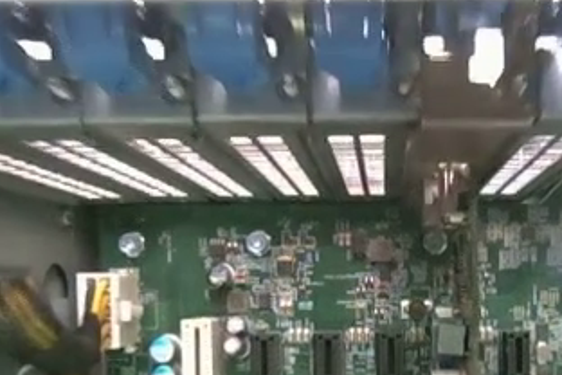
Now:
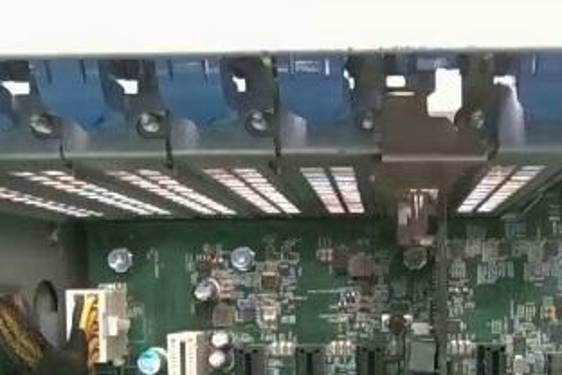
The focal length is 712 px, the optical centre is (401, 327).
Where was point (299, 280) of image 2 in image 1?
[316, 265]
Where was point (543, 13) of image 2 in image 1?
out of view
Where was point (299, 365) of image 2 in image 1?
[317, 352]
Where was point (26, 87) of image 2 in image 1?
[44, 48]
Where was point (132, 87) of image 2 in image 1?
[157, 49]
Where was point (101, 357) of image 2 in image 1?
[113, 344]
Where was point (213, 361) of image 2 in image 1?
[228, 348]
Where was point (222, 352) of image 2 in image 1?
[237, 339]
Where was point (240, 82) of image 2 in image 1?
[272, 43]
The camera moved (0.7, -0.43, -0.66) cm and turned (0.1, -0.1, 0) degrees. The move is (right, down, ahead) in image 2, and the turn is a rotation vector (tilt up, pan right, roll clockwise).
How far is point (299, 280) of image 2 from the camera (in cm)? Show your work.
Same point in image 1: (316, 265)
Lens distortion: small
With the camera's turn undone = (316, 265) rotated by (-0.1, 0.1, 0) degrees = (317, 266)
Parallax in x = 317 - 299 = 18 px
Pixels from centre = 317 - 401 = -84 px
Depth = (focal length · move right - pixels from centre · move ahead) / parallax = (712 · 0.7 - (-84) · (-0.66)) / 18 = (498.4 - 55.44) / 18 = 442.96 / 18 = 24.6 cm
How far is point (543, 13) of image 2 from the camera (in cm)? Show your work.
Same point in image 1: out of view, so can't triangulate
Depth ≈ 9.3 cm
